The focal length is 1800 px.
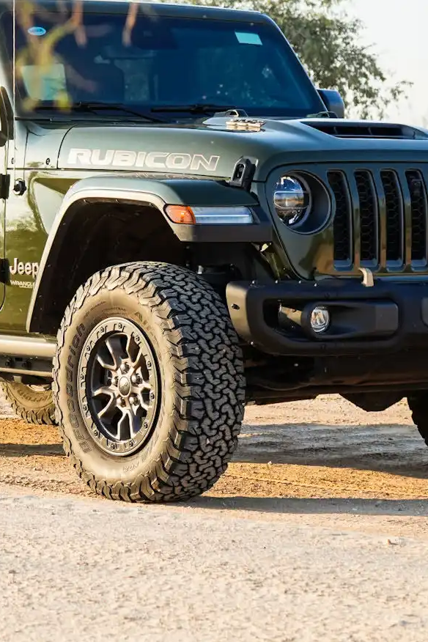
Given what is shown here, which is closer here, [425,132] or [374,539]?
[374,539]

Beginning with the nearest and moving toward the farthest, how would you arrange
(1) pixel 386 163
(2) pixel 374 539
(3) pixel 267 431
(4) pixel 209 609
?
(4) pixel 209 609 < (2) pixel 374 539 < (1) pixel 386 163 < (3) pixel 267 431

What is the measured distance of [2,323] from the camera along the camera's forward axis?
860 centimetres

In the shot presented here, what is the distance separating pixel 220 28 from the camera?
30.4 feet

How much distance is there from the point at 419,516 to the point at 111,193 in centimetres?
188

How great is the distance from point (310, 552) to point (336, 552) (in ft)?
0.30

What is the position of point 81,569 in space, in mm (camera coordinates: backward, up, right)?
(-6048, -826, -442)

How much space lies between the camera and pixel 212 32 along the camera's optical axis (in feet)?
30.1

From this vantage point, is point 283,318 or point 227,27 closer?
point 283,318

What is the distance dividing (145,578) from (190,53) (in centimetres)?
378

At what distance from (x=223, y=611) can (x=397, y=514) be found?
86.1 inches

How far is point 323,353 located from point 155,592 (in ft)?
6.94

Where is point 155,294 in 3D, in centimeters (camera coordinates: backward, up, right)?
(-749, 11, -25)

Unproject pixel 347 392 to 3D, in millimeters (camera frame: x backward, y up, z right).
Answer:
(-8406, -329, 619)

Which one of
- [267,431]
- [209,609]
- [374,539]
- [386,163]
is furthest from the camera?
[267,431]

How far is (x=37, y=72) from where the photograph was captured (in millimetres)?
8705

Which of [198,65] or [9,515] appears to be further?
[198,65]

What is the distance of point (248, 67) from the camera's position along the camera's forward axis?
9.23 m

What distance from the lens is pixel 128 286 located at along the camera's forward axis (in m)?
7.62

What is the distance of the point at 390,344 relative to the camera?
7699mm

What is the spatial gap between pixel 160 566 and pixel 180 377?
4.65 feet

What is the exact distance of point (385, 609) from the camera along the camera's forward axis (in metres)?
5.46

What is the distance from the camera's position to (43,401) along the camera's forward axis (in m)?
11.1
